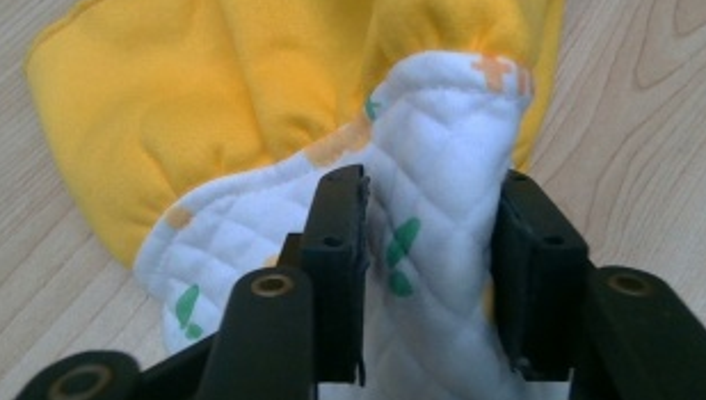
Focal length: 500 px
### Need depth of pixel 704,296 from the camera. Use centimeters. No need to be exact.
It's 16 cm away.

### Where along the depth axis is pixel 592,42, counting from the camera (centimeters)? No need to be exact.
Pixel 592,42 sits about 18 cm away.

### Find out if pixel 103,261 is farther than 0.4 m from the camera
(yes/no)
no

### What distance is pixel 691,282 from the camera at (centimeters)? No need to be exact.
Estimated at 16 cm.

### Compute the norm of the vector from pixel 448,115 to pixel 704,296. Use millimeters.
The distance is about 129 mm.

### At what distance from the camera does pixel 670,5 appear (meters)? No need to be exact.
That's 0.18 m.

